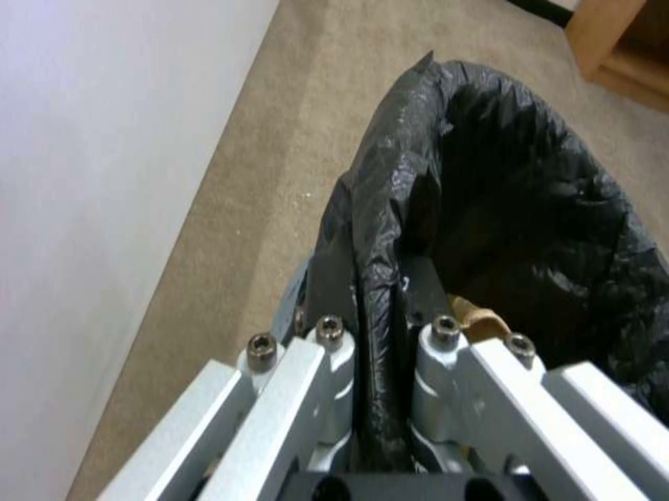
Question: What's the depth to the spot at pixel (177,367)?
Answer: 19.8 in

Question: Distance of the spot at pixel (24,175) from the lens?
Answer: 10.2 in

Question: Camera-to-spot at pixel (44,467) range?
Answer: 13.7 in

